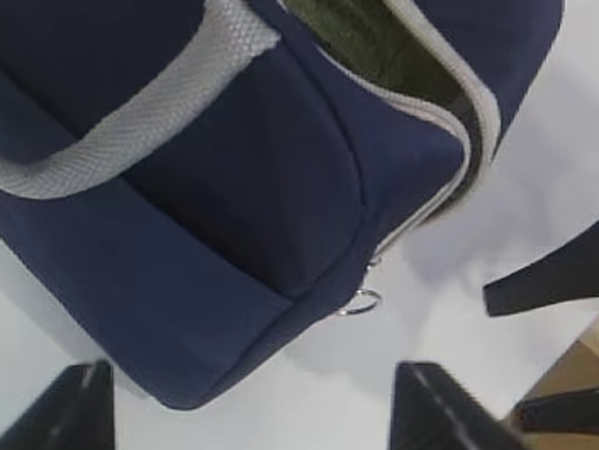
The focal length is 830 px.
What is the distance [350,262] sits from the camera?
0.232 metres

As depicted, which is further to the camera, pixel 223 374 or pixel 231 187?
pixel 223 374

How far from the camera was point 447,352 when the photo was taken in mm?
441

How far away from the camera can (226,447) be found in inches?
14.88

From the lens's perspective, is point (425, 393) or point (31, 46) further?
point (31, 46)

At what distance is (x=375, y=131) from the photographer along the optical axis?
0.673ft

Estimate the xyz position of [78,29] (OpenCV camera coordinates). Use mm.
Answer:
(-61, -54, 227)

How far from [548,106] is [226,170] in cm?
36.3

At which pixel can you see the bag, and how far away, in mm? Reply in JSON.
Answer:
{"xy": [207, 162], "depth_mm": 229}

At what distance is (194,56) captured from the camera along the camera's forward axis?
0.197m

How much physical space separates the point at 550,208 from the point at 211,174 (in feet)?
1.064

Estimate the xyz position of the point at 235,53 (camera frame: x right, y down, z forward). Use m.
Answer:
(-0.015, -0.040, 0.192)

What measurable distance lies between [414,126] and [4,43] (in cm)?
12.7

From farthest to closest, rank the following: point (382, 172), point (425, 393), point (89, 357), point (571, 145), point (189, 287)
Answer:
point (571, 145) > point (89, 357) > point (189, 287) > point (382, 172) > point (425, 393)

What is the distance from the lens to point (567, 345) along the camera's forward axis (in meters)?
0.475

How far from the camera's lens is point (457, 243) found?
0.470m

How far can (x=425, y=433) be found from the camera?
4.03 inches

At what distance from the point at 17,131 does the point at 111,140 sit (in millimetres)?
62
